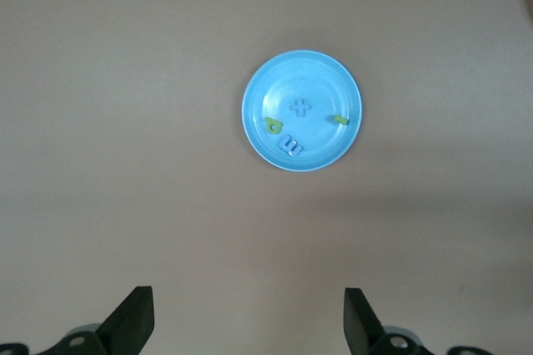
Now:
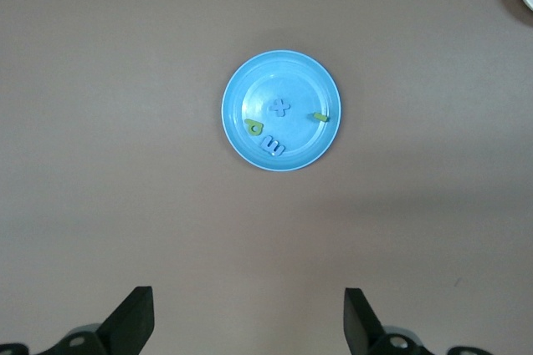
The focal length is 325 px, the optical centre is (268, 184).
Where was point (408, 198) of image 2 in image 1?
[420, 204]
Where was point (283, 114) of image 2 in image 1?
[303, 115]
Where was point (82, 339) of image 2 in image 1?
on the gripper
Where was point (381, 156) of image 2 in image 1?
[396, 161]
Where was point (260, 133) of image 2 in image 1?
[279, 132]
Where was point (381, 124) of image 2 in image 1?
[400, 130]
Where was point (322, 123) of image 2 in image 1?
[341, 125]
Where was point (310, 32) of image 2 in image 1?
[335, 33]
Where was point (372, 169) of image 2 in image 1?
[387, 174]
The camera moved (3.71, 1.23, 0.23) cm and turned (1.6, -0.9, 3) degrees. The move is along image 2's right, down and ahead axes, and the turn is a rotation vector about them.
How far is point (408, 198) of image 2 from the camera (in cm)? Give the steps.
Same point in image 1: (420, 204)
Lens distortion: small
Without the rotation = (420, 204) rotated by (-1.6, 0.9, -3) degrees = (428, 205)
Disparity in x = 428 - 408 = 20 px
Pixels from centre = 428 - 268 = 160 px
Depth = (focal length * move right - pixels from centre * move ahead) / disparity = (325 * 3.71 - 160 * 0.23) / 20 = (1205.75 - 36.8) / 20 = 1168.95 / 20 = 58.4 cm
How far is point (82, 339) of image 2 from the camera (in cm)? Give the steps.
Same point in image 1: it moves with the camera, so can't triangulate
Estimated depth: about 10.5 cm
